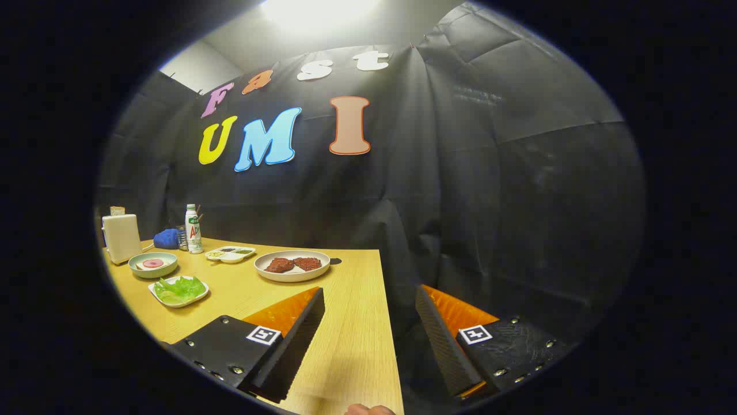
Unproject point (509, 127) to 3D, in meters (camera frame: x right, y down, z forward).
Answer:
(0.457, -0.337, 0.441)

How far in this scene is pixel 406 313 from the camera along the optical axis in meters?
0.596

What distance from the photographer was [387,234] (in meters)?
0.618

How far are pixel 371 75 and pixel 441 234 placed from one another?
74.2cm

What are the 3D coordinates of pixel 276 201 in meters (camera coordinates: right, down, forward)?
(-0.383, -0.062, 0.669)

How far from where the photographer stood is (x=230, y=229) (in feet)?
2.287

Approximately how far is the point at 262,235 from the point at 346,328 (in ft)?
2.109

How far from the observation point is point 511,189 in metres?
0.498

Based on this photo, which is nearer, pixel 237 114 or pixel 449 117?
pixel 449 117

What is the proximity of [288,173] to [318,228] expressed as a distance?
0.268m

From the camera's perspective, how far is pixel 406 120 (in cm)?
55.6

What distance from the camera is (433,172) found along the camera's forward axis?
1.944ft

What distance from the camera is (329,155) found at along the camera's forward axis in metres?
0.636

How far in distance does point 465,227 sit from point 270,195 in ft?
2.409

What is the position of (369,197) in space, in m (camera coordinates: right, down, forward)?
(-0.013, -0.067, 0.634)

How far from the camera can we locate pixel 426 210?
0.605 m

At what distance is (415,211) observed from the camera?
610mm

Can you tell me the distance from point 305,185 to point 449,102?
24.12 inches

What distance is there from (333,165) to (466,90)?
58.2 centimetres

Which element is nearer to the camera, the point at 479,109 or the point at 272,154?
the point at 479,109
